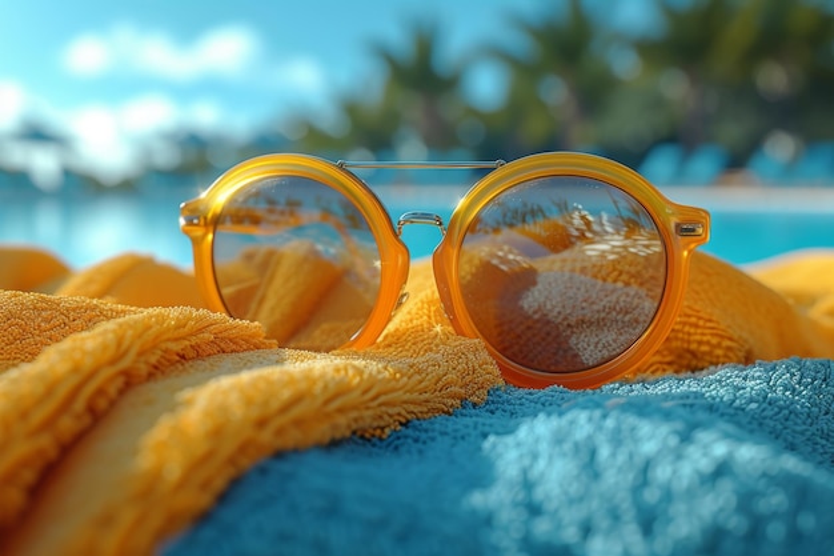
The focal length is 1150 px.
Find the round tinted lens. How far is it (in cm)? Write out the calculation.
Pixel: (562, 272)
Edge pixels: (461, 288), (664, 256)
Size in pixels = sqrt((664 - 461)^2 + (288 - 256)^2) = 206 px
Physical size: about 5.4 cm
Depth = focal length * physical size / size in pixels = 1150 * 5.4 / 206 = 30.1 cm
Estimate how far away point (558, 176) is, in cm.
30.4
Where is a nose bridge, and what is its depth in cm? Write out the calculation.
Pixel: (420, 220)
Edge pixels: (397, 220), (442, 222)
Size in pixels = sqrt((442 - 397)^2 + (222 - 220)^2) = 45 px
Physical size: about 1.3 cm
Depth = focal length * physical size / size in pixels = 1150 * 1.3 / 45 = 33.2 cm
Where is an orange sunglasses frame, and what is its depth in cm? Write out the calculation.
Pixel: (444, 260)
Edge pixels: (180, 212), (688, 268)
Size in pixels = sqrt((688 - 180)^2 + (268 - 212)^2) = 511 px
Physical size: about 13.6 cm
Depth = focal length * physical size / size in pixels = 1150 * 13.6 / 511 = 30.6 cm
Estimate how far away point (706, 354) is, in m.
0.303
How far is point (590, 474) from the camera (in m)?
0.204
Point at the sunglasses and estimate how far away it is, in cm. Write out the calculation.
Pixel: (492, 260)
Edge pixels: (184, 232), (688, 272)
Size in pixels = sqrt((688 - 184)^2 + (272 - 232)^2) = 506 px
Physical size: about 13.5 cm
Depth = focal length * physical size / size in pixels = 1150 * 13.5 / 506 = 30.7 cm
